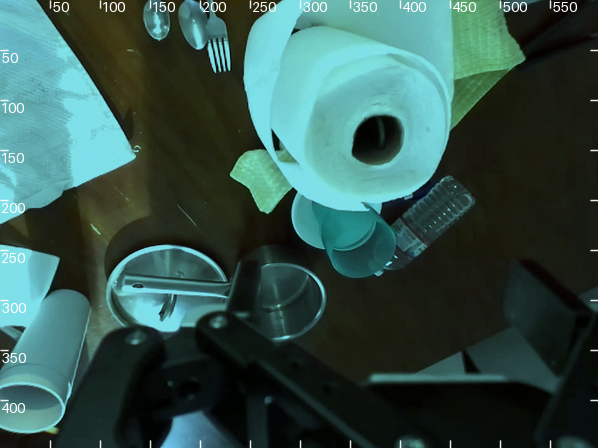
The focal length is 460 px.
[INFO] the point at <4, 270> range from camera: 657 millimeters.
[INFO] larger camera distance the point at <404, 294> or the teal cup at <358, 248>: The point at <404, 294>.
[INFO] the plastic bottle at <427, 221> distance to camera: 713 millimeters.
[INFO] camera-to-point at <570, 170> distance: 774 millimeters.
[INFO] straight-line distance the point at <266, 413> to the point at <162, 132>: 570 millimeters.
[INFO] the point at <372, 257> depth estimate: 608 millimeters.
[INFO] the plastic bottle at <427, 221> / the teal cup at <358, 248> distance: 159 millimeters.
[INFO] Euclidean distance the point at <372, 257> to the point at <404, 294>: 268 millimeters.
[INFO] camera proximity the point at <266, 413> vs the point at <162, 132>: The point at <266, 413>.
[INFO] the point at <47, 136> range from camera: 587 millimeters.
